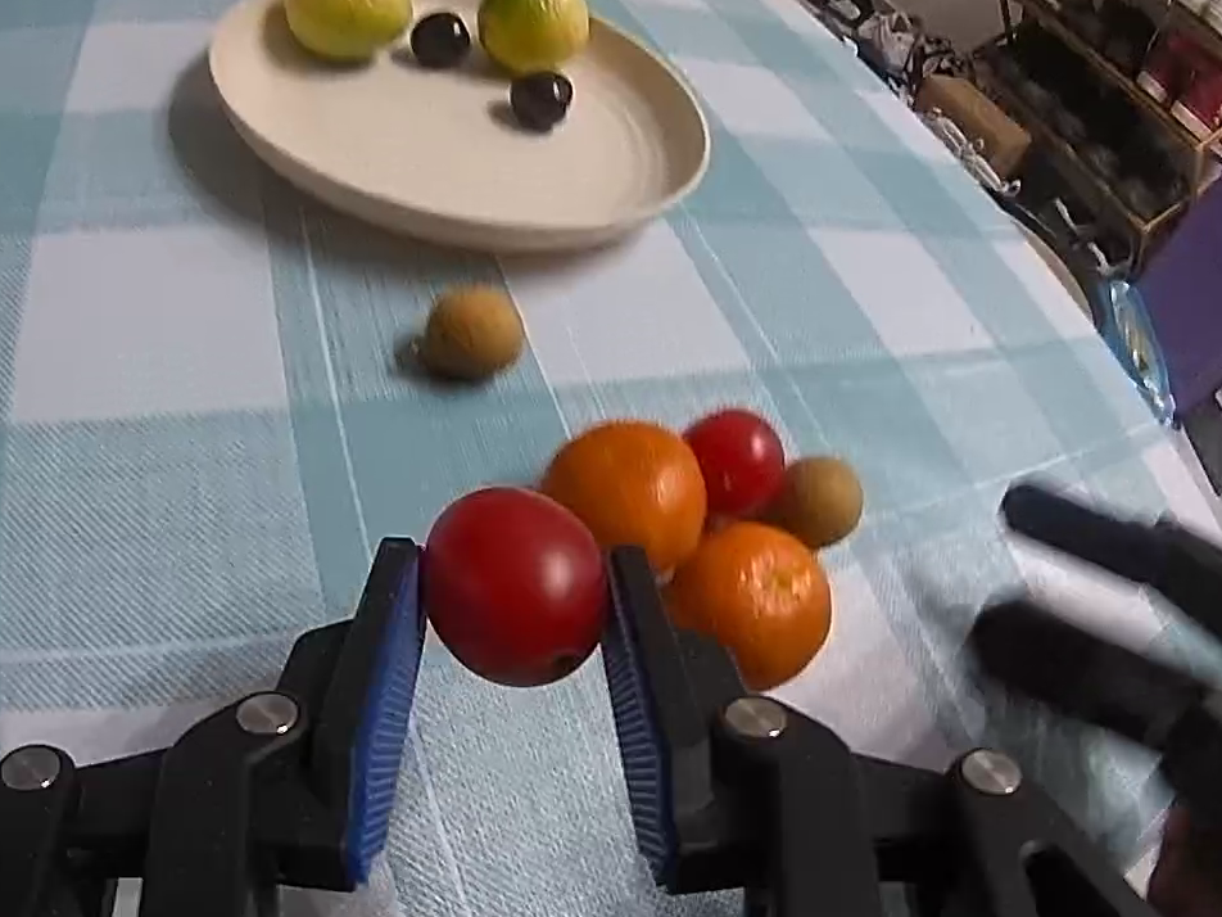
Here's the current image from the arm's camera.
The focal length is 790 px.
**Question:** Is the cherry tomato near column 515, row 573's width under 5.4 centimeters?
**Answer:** yes

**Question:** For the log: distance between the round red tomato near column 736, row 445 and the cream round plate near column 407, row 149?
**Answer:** 16.1 centimeters

